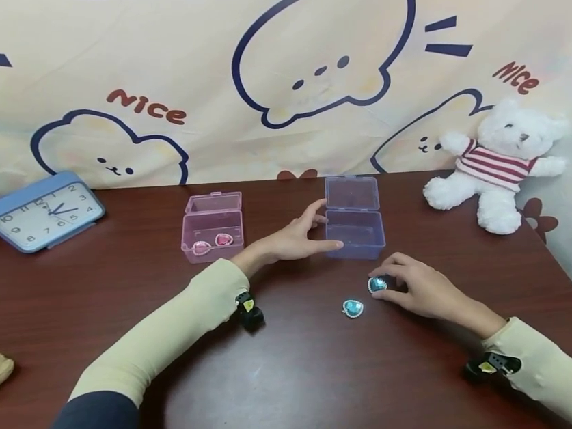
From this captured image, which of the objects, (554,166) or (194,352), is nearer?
(194,352)

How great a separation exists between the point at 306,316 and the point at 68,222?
1.468 feet

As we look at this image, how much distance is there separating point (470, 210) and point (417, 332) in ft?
1.016

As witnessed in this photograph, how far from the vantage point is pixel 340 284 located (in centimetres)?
53.2

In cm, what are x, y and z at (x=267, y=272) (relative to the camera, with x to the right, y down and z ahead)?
(-3.0, 11.1, 55.5)

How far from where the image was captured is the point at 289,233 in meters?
0.496

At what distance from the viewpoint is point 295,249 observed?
0.480 meters

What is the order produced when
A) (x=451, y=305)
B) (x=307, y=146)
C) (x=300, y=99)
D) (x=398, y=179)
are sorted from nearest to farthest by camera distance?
(x=451, y=305) → (x=300, y=99) → (x=307, y=146) → (x=398, y=179)

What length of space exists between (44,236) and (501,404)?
75.3 cm

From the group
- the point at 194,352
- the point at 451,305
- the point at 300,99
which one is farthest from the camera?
the point at 300,99

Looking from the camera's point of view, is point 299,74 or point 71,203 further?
point 71,203

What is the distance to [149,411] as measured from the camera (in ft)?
1.358

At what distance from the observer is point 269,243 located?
1.520 ft

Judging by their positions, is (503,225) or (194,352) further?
(503,225)

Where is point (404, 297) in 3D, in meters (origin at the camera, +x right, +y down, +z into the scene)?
(0.174, 0.135, 0.465)

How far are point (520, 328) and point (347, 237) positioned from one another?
295 millimetres

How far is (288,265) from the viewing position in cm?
56.6

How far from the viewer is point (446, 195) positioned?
0.610 metres

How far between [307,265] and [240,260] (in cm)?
15.9

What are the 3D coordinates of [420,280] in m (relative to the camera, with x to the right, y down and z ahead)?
(0.191, 0.103, 0.452)

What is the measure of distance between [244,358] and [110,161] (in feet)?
1.443

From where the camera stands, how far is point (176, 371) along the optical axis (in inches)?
17.49

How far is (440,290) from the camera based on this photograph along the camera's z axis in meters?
0.434
